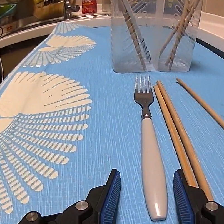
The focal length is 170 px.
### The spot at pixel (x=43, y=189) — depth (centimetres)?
12.2 centimetres.

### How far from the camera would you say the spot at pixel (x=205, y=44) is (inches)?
17.8 inches.

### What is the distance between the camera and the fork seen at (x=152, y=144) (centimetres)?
14.2 centimetres.

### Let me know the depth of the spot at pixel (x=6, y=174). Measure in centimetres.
13.1 centimetres.

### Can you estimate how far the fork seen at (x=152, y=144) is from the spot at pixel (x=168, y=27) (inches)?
7.9 inches.

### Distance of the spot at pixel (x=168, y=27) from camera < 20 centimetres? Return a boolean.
False

